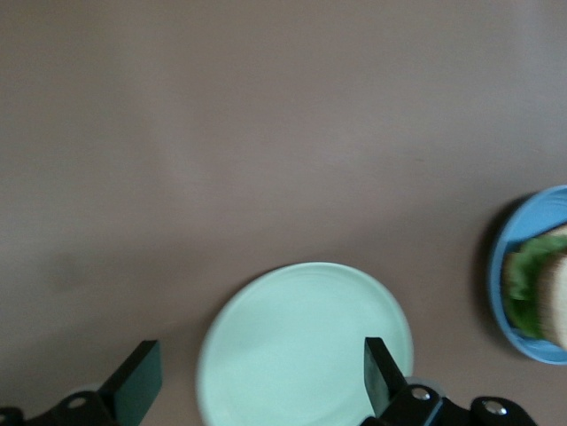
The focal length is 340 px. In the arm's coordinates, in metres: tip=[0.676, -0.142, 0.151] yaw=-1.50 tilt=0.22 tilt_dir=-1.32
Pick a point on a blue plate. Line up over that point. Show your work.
Blue plate: at (499, 266)
Spot straight below the gripper: (239, 276)
Error right in the picture: about 0.273 m
Error up in the picture: about -0.005 m (measured in the arm's xy plane; from this camera angle, the point appears above the landing spot)
Picture right, in the arm's axes = (cos(yaw), sin(yaw)) = (cos(-1.50), sin(-1.50)) = (0.071, -0.997)
Picture up, in the arm's axes = (-sin(yaw), cos(yaw)) = (0.997, 0.071)
Move = error right * picture right + error up * picture up = 0.273 * (0.071, -0.997) + (-0.005) * (0.997, 0.071) = (0.014, -0.273) m
New position = tip + move = (0.676, -0.142) + (0.014, -0.273) = (0.690, -0.415) m
Distance to move = sqrt(0.014^2 + (-0.273)^2) = 0.273 m
Lined up before the move (within 0.02 m)? 0.273 >= 0.02, so no
